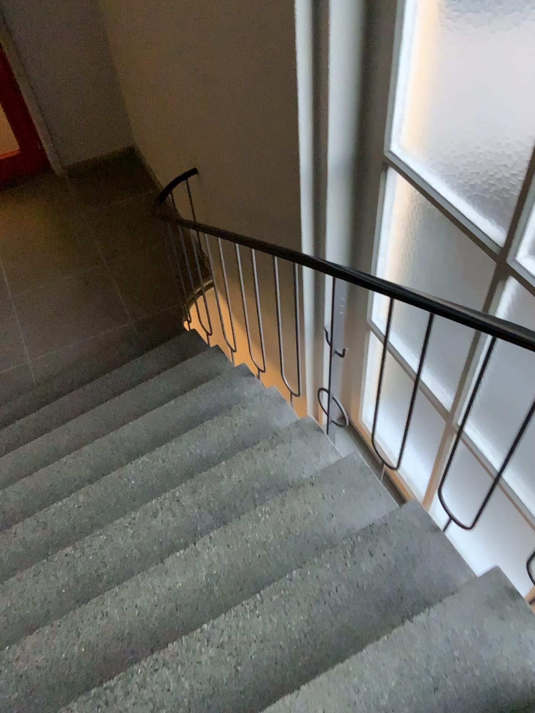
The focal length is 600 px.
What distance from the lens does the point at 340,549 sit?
1910mm

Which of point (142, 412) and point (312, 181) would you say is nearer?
point (312, 181)

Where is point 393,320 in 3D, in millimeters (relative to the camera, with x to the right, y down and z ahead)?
(537, -122, 2531)

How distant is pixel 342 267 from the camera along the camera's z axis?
2207 millimetres

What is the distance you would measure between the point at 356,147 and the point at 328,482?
1.21 metres

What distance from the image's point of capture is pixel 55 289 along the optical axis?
176 inches

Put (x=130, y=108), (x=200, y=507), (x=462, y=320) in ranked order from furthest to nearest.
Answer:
(x=130, y=108), (x=200, y=507), (x=462, y=320)

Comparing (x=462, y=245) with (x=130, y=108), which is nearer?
(x=462, y=245)

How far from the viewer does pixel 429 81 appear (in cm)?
196

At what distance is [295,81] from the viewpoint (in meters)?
2.00

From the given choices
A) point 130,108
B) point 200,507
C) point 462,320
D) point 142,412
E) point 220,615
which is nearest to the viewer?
point 462,320

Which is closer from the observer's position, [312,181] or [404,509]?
[404,509]

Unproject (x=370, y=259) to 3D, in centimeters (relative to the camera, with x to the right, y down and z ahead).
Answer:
(43, -37, 247)

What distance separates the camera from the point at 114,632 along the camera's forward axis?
188 cm

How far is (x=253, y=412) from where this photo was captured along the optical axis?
2828 mm

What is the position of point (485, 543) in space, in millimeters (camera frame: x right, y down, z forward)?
(879, 781, 2400)

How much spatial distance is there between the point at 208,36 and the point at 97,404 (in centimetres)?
197

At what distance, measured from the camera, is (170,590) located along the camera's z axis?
76.6 inches

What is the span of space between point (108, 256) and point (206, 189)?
1.36 m

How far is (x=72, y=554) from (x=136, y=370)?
4.92ft

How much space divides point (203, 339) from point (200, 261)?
1.64 ft

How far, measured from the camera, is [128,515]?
2383mm

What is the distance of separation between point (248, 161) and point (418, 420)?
54.1 inches
